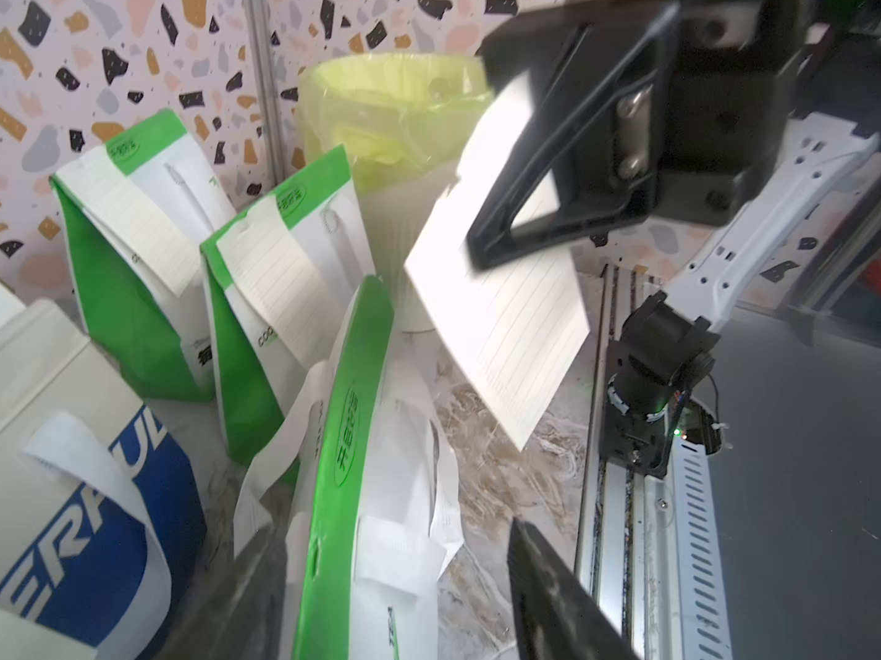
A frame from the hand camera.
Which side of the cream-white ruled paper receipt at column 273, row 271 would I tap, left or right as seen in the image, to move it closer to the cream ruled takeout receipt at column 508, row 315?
left

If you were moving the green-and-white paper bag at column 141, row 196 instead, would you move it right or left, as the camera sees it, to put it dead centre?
right

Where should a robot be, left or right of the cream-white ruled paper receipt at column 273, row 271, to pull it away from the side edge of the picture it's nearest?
right

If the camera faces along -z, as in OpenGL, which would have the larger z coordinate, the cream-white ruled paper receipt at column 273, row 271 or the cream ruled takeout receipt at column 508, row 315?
the cream ruled takeout receipt

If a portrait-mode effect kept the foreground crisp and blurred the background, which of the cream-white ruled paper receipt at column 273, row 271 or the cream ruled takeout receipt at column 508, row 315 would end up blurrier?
the cream-white ruled paper receipt

